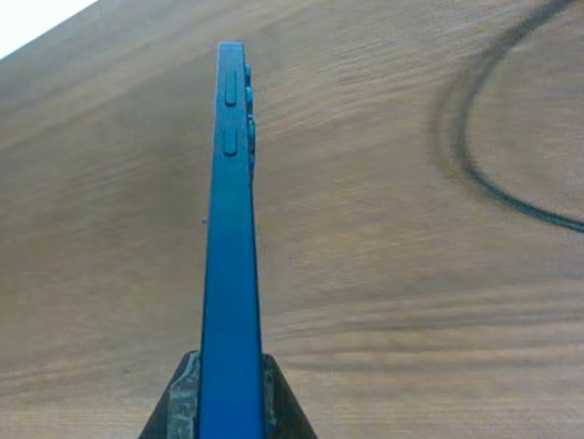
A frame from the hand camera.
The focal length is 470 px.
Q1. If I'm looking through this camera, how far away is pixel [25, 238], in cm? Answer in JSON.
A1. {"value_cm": 44.0}

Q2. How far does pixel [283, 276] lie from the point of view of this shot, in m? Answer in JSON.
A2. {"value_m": 0.309}

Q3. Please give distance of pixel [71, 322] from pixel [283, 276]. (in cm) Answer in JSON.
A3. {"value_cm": 19.9}

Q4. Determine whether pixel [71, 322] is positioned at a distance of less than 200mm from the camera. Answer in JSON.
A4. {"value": false}

